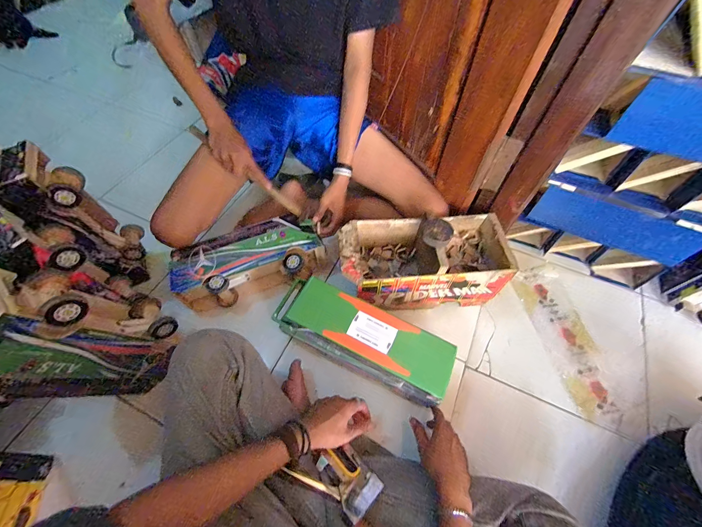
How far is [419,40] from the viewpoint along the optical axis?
0.615 meters

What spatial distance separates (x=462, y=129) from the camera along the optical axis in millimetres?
614

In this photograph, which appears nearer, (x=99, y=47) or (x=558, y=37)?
(x=558, y=37)

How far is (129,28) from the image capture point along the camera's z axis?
4.717 ft

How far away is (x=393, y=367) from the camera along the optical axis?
1.773 ft

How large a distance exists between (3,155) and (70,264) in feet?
0.769

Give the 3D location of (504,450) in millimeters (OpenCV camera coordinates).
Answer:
(320, 390, 620)

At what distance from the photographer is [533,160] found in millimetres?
586

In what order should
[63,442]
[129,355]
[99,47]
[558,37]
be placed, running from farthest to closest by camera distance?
[99,47]
[63,442]
[129,355]
[558,37]

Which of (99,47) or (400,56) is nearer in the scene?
(400,56)

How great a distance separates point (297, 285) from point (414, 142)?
47.4 cm

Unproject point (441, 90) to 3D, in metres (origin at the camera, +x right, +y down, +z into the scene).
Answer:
(0.191, -0.367, 0.627)

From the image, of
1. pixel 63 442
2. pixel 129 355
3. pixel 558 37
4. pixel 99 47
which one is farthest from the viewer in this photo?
pixel 99 47

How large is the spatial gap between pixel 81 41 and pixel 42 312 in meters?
1.678

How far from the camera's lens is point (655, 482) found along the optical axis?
1.753ft

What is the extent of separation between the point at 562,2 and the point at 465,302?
0.564m

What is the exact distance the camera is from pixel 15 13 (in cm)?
154.9

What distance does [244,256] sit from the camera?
70.6cm

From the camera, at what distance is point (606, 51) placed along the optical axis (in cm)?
42.3

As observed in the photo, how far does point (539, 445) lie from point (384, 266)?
0.502 metres

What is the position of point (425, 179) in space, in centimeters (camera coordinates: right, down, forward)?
(19.4, -21.9, 76.8)

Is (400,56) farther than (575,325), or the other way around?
(575,325)

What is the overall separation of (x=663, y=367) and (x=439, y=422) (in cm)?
62.5
